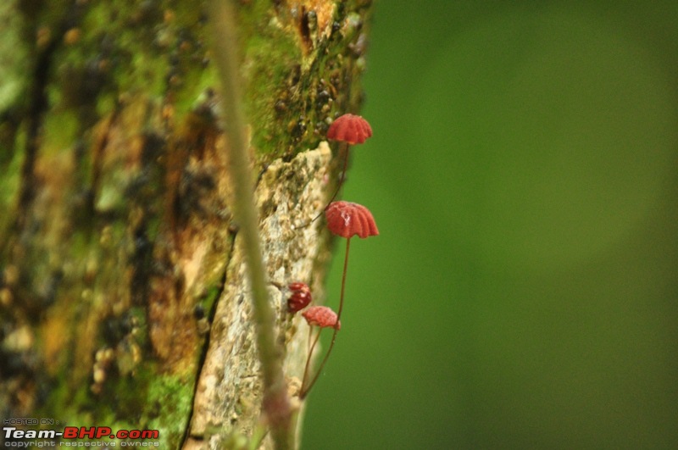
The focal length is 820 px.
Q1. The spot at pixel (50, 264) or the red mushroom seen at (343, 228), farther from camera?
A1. the red mushroom seen at (343, 228)

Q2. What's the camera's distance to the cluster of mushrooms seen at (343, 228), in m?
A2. 0.149 metres

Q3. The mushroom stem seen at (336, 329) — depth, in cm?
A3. 15.2 centimetres

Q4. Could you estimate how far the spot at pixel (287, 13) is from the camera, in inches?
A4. 5.8 inches

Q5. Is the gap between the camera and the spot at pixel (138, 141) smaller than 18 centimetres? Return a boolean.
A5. true

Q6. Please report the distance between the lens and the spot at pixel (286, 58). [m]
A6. 0.148 metres

